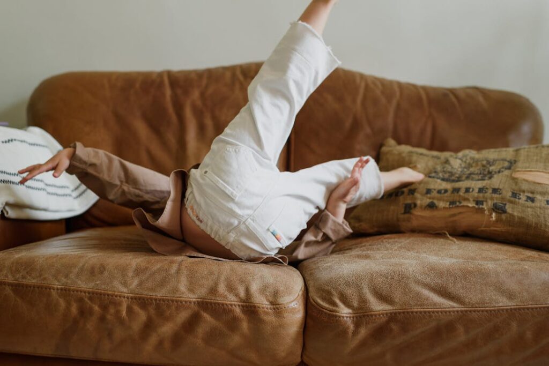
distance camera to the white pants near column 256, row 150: 1.53m.
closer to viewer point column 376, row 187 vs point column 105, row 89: Point column 376, row 187.
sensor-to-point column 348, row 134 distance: 2.04m.
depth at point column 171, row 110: 2.07m.
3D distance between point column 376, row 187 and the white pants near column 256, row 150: 0.37m.
